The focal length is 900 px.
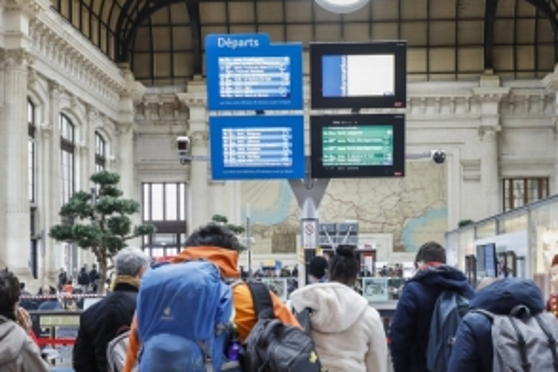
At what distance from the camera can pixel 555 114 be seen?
131 ft

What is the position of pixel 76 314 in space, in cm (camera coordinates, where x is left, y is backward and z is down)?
(230, -1026, 146)

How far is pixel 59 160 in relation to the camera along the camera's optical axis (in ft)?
103

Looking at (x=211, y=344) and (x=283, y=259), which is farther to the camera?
(x=283, y=259)

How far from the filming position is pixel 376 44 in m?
12.0

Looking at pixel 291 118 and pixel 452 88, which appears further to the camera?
pixel 452 88

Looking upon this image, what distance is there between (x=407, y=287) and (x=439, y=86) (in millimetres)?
36752

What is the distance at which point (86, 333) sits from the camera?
4.65 m

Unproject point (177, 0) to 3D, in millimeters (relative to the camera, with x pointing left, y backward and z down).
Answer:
(4407, -39893, -8030)

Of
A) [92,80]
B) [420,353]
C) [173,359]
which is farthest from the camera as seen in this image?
[92,80]

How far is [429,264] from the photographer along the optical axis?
15.8ft

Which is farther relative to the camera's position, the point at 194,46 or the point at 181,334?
the point at 194,46

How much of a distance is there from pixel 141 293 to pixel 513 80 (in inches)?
1567

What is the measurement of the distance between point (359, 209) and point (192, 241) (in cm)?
3774

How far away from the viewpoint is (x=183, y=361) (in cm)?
262

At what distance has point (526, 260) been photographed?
14628 millimetres

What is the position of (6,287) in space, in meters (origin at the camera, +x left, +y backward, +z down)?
(1.16, -3.84, 0.43)

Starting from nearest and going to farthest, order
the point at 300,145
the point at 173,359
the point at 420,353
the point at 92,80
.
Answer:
the point at 173,359 → the point at 420,353 → the point at 300,145 → the point at 92,80

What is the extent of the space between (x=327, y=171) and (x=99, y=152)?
2729 cm

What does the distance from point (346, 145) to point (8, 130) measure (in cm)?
1669

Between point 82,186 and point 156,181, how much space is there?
760 centimetres

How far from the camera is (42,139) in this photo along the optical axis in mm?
30013

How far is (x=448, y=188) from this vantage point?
40247 mm
